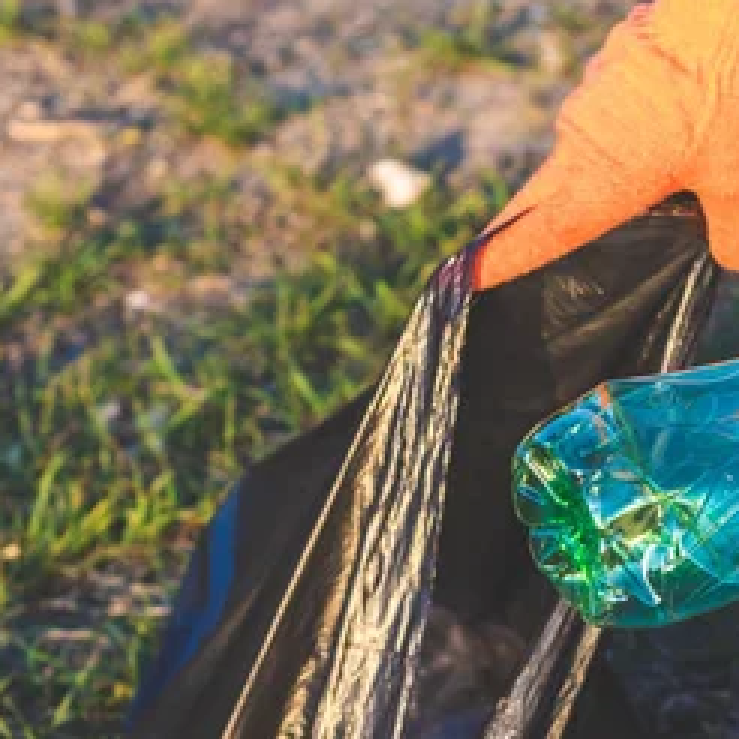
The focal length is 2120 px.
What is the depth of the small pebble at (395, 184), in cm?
346.3
